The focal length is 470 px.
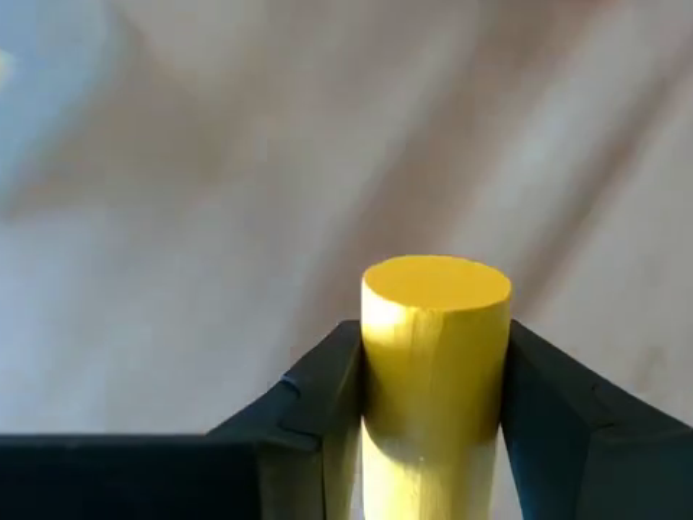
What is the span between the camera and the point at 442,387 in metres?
0.081

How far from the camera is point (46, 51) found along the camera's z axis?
0.215m

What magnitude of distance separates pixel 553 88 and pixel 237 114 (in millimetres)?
137

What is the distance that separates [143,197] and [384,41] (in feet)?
0.412

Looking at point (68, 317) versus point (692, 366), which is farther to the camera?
point (68, 317)

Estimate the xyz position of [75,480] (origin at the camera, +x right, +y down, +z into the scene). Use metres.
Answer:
(-0.021, 0.017, 0.037)

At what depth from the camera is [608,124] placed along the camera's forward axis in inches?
7.51

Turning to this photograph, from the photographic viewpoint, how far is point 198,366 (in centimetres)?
21.1

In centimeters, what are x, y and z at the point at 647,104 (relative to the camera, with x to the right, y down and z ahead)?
(12.9, -6.7, 18.9)

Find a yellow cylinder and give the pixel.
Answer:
(433, 369)

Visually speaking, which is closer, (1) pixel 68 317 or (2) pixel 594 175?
(2) pixel 594 175

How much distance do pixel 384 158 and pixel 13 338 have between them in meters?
0.187

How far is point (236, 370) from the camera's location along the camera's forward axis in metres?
0.209

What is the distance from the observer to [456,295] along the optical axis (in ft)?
0.275

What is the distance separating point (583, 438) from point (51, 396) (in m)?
0.235

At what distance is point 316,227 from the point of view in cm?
20.4

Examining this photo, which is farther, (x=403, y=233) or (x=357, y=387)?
(x=403, y=233)

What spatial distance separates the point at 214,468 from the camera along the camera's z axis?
36 mm
